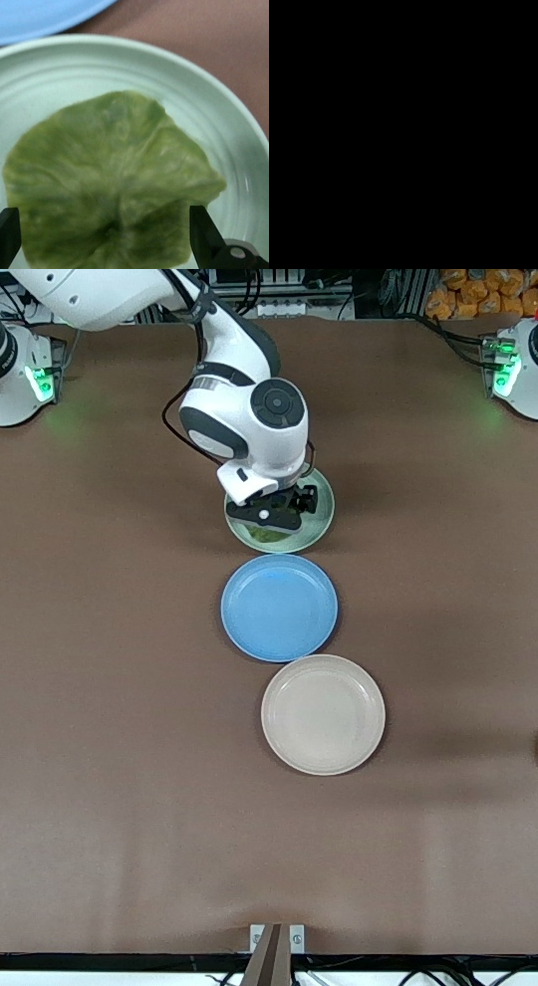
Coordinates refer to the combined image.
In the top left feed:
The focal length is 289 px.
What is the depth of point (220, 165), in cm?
15.3
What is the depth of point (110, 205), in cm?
14.7
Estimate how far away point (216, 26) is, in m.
0.146
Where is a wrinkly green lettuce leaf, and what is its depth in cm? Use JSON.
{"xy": [108, 183], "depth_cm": 14.7}
